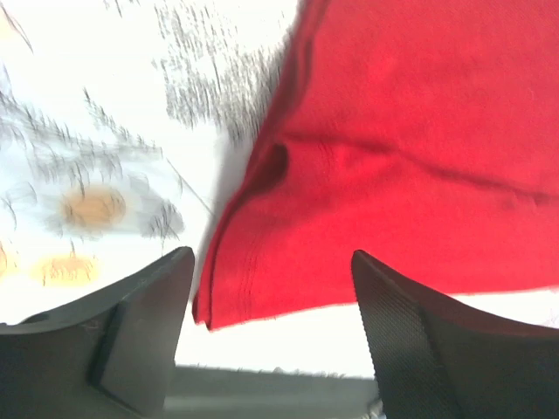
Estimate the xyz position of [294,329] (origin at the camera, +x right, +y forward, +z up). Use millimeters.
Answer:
(17, 255, -87)

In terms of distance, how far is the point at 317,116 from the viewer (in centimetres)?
13.4

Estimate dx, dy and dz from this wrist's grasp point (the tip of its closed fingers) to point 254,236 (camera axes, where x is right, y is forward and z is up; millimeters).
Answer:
(-8, 20, 6)

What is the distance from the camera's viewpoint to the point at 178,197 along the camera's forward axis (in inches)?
5.59

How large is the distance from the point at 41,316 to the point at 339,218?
0.136m

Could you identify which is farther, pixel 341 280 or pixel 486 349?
pixel 341 280

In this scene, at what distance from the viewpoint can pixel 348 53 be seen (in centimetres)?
12.2

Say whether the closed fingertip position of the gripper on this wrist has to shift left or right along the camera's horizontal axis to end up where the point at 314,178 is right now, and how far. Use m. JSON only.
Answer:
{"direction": "right", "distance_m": 0.020}

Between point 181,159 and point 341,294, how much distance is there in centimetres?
15.2

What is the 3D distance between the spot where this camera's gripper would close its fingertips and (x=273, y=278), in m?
0.049

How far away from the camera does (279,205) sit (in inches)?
6.32

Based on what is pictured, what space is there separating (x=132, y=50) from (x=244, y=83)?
0.037m

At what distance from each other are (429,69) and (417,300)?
99 mm

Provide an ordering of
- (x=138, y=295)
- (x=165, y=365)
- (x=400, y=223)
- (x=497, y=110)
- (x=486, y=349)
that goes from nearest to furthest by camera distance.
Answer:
1. (x=486, y=349)
2. (x=138, y=295)
3. (x=165, y=365)
4. (x=497, y=110)
5. (x=400, y=223)

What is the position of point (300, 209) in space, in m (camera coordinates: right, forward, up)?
(0.014, 0.165, 0.002)

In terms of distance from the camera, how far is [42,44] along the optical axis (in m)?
0.093

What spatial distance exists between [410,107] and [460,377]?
0.116m

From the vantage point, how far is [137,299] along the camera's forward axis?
0.090 metres

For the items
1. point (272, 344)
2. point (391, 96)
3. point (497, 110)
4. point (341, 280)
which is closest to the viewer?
point (391, 96)

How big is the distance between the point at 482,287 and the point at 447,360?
0.270 m

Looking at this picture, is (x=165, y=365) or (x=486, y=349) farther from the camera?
(x=165, y=365)

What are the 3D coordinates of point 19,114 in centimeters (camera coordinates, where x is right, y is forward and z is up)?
(-7.7, 10.2, 3.0)

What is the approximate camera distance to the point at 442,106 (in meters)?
0.152

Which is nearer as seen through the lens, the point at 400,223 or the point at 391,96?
the point at 391,96

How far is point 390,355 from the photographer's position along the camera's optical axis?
97mm

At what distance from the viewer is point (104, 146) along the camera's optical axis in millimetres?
117

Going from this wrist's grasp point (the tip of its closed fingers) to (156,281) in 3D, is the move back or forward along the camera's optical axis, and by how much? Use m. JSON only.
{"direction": "back", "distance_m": 0.045}
